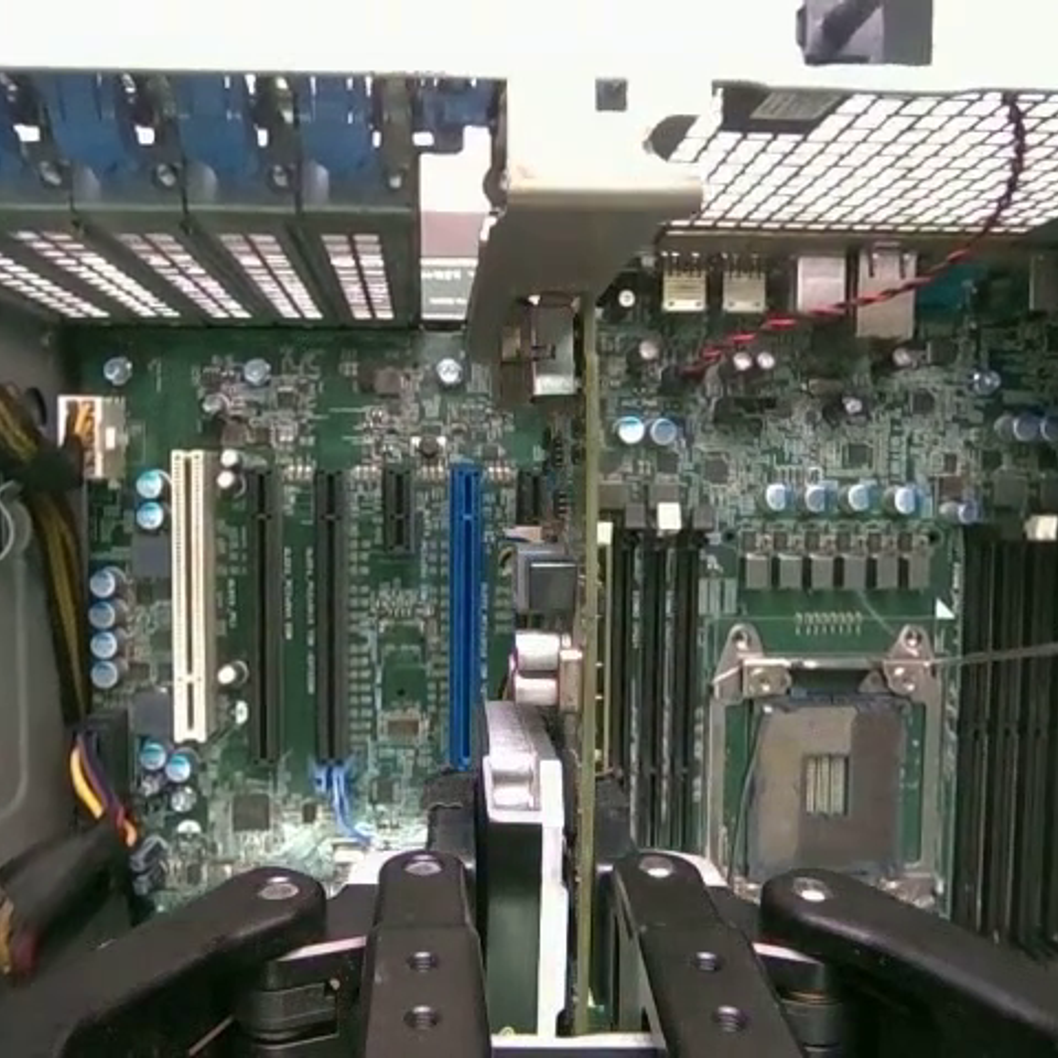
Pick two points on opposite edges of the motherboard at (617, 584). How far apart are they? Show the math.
True span ≈ 27.3 cm
Opposite edges: (91, 584), (966, 584)
Span in the image = 966 − 91 = 875 px
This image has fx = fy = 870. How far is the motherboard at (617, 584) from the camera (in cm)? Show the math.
Depth = focal length × true span / span in the image = 870 × 27.3 / 875 = 27.1 cm
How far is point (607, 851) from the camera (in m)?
0.12
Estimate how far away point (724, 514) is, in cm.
27.3
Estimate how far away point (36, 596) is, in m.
0.25
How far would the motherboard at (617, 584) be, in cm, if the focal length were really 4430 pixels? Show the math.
Depth = focal length × true span / span in the image = 4430 × 27.3 / 875 = 138.2 cm
